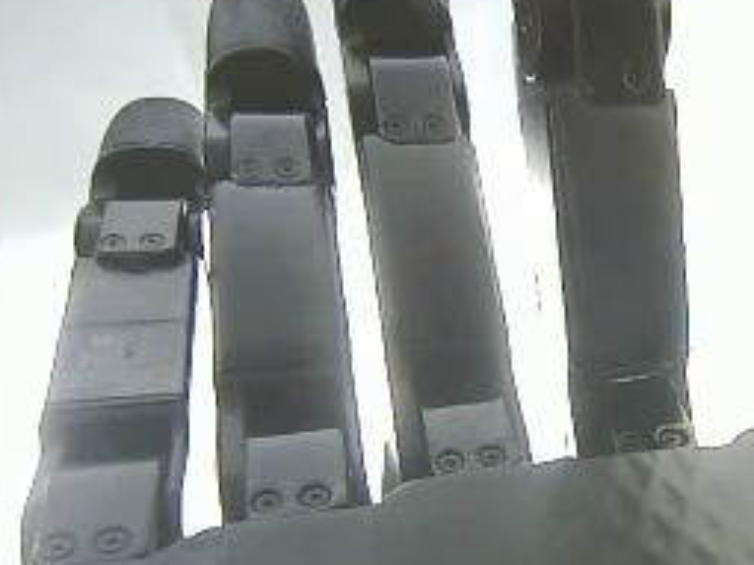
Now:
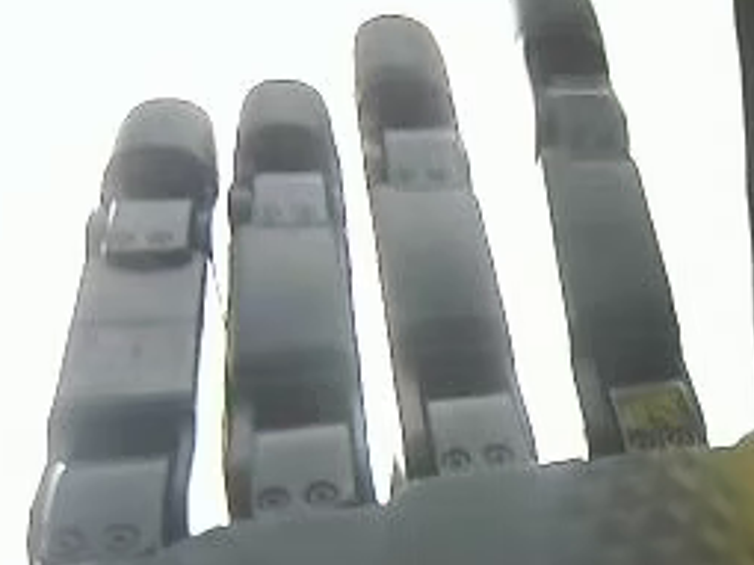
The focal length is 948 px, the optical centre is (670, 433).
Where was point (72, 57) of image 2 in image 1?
[33, 402]
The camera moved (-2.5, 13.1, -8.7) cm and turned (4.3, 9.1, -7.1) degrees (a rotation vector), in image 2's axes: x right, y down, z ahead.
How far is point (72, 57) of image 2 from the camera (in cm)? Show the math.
Match in image 1: (33, 402)
Lens distortion: too large to triangulate
Depth by eye ≈ 36.3 cm
